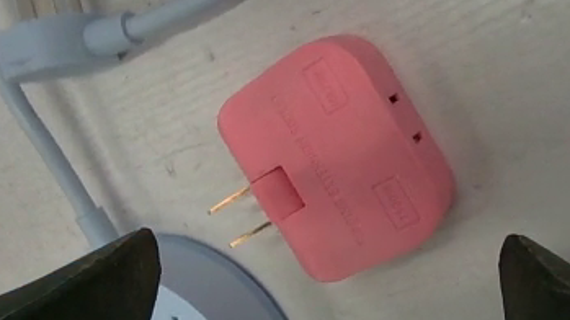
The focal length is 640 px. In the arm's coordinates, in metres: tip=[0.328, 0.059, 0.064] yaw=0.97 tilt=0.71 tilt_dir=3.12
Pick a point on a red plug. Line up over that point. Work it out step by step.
Red plug: at (345, 168)
Where the gripper would land: (385, 203)
Gap right in the image ≈ -0.012 m
Gap up in the image ≈ 0.009 m
Image right, in the arm's axes = (cos(yaw), sin(yaw)) = (cos(0.97), sin(0.97)) = (0.565, 0.825)
Image up, in the arm's axes = (-sin(yaw), cos(yaw)) = (-0.825, 0.565)
Move = gap right × image right + gap up × image up = -0.012 × (0.565, 0.825) + 0.009 × (-0.825, 0.565) = (-0.014, -0.005) m
Goal = tip + move = (0.328, 0.059) + (-0.014, -0.005) = (0.314, 0.054) m
Length of the move = √((-0.014)² + (-0.005)²) = 0.015 m
Lined up to begin with (within 0.02 m)? 0.015 < 0.02, so yes
